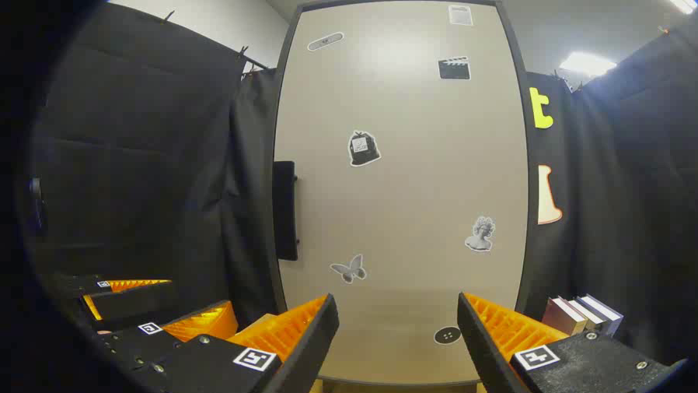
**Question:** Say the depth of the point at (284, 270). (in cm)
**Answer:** 36.3 cm

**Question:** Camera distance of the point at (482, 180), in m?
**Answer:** 0.275 m

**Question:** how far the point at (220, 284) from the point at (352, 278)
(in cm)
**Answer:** 85.2 cm

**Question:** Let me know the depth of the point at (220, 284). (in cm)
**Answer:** 89.9 cm

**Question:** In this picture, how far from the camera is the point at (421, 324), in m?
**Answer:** 0.312 m

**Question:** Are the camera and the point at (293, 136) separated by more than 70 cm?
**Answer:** No

